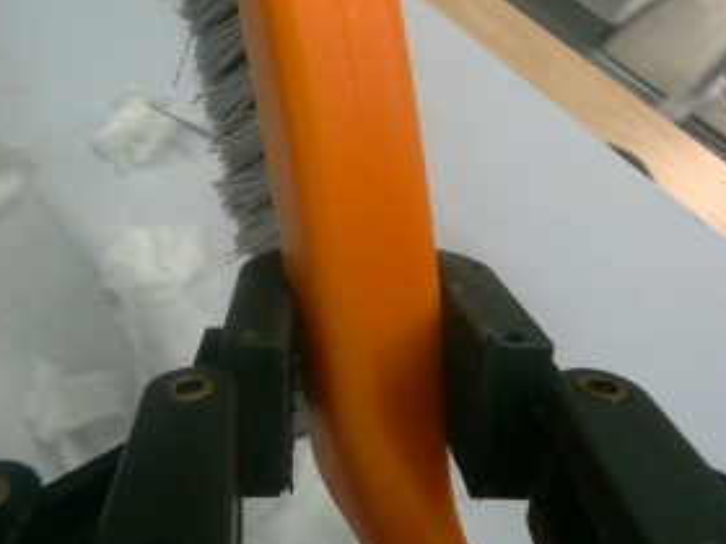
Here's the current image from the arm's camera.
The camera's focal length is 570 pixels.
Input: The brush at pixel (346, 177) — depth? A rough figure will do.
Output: 81 millimeters
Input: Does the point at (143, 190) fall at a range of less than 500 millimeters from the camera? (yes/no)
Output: Yes
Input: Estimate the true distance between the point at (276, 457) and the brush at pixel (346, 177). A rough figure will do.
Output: 40 millimeters
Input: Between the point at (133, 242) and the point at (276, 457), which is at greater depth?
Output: The point at (133, 242)
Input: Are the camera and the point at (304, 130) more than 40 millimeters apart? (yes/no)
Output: Yes
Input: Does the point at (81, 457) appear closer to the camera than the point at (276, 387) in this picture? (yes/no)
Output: No
